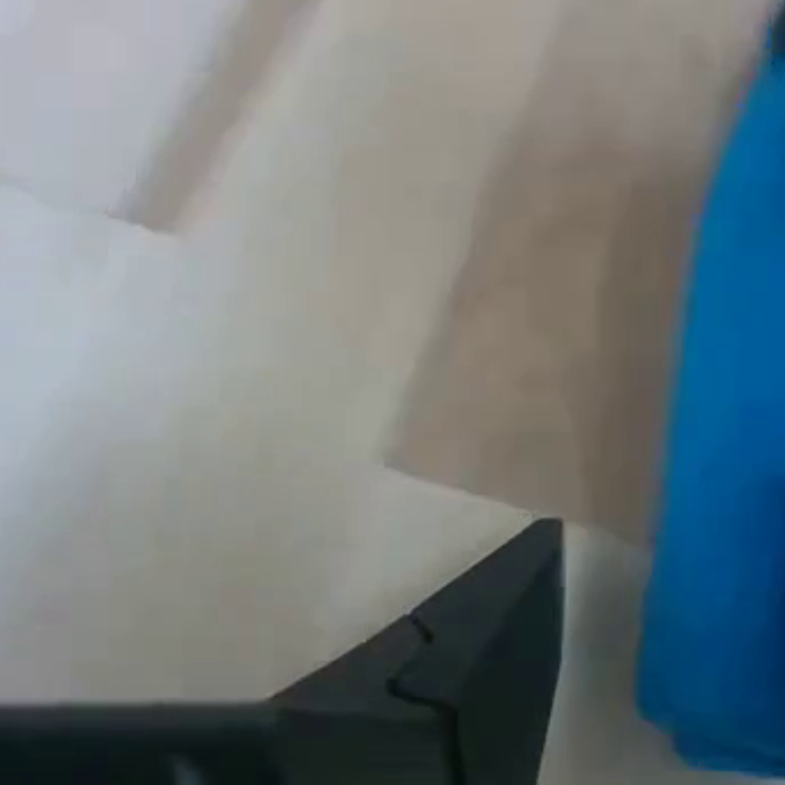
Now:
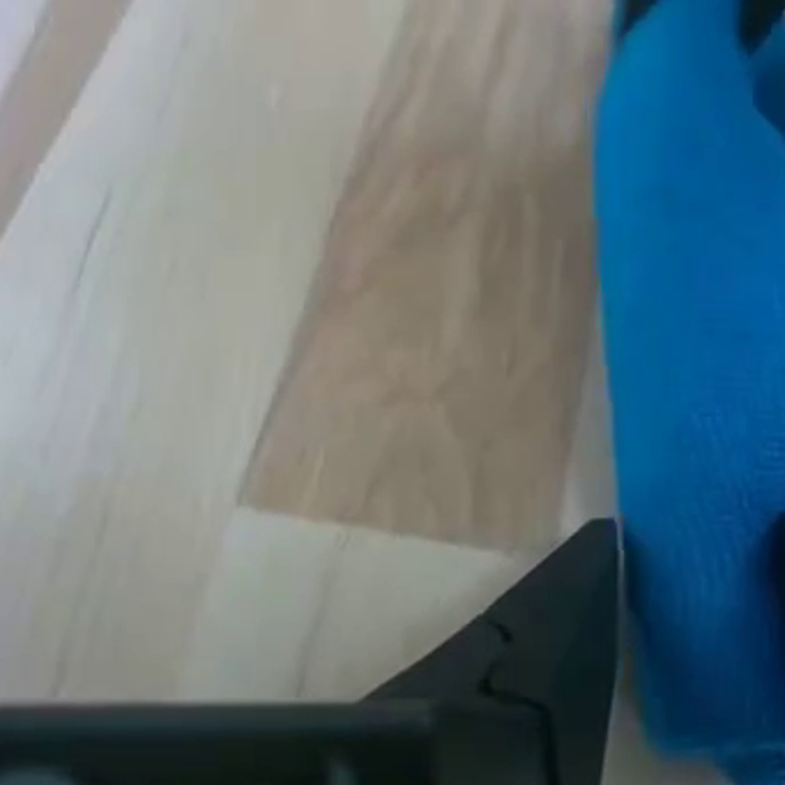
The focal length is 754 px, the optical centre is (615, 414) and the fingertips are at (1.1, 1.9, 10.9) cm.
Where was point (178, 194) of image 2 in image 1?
[345, 181]
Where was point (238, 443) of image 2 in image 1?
[379, 408]
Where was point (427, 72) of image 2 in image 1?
[572, 87]
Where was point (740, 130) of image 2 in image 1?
out of view
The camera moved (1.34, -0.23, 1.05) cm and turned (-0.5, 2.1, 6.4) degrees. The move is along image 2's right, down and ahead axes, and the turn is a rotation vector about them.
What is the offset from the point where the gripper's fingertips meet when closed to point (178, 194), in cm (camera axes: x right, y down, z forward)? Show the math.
In image 1: (345, 181)
Lens distortion: small
Without the rotation = (345, 181) rotated by (0.5, -2.1, -6.4) degrees = (287, 204)
Parallax in x = 287 - 178 = 109 px
Pixels from centre = 287 - 615 = -328 px
Depth = (focal length * move right - pixels from centre * move ahead) / parallax = (754 * 1.34 - (-328) * 1.05) / 109 = (1010.36 - (-344.4)) / 109 = 1354.76 / 109 = 12.4 cm
Right of the camera = (x - centre x) * depth / focal length = (178 - 615) * 12.4 / 754 = -7.2 cm
Down from the camera = (y - centre y) * depth / focal length = (194 - 414) * 12.4 / 754 = -3.6 cm
From the fingertips = (right, down, depth) - fingertips = (-7.2, -3.6, 12.4) - (1.1, 1.9, 10.9) = (-8.3, -5.5, 1.5) cm
Between the fingers? no
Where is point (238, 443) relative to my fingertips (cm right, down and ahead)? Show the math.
In image 1: (379, 408)
Lens distortion: small
Without the rotation = (379, 408) rotated by (0.5, -2.1, -6.4) degrees = (349, 430)
Parallax in x = 349 - 238 = 111 px
Pixels from centre = 349 - 615 = -266 px
Depth = (focal length * move right - pixels from centre * move ahead) / parallax = (754 * 1.34 - (-266) * 1.05) / 111 = (1010.36 - (-279.3)) / 111 = 1289.66 / 111 = 11.6 cm
Right of the camera = (x - centre x) * depth / focal length = (238 - 615) * 11.6 / 754 = -5.8 cm
Down from the camera = (y - centre y) * depth / focal length = (443 - 414) * 11.6 / 754 = 0.4 cm
From the fingertips = (right, down, depth) - fingertips = (-5.8, 0.4, 11.6) - (1.1, 1.9, 10.9) = (-6.9, -1.5, 0.7) cm
Between the fingers? no
